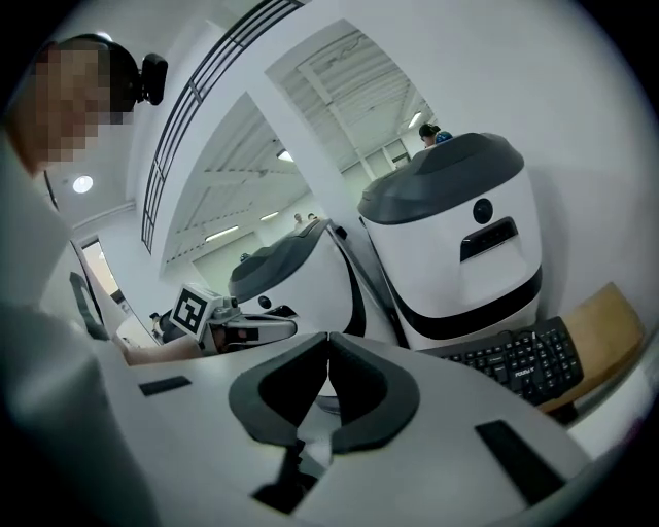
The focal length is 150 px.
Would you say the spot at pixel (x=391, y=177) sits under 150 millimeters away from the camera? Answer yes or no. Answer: no
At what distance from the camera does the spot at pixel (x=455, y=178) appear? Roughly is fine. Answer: 239 millimeters
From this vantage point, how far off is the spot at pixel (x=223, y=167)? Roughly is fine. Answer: 1992 millimeters
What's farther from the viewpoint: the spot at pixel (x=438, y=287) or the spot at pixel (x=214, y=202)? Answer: the spot at pixel (x=214, y=202)
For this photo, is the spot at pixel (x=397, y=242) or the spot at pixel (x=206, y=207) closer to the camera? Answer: the spot at pixel (x=397, y=242)
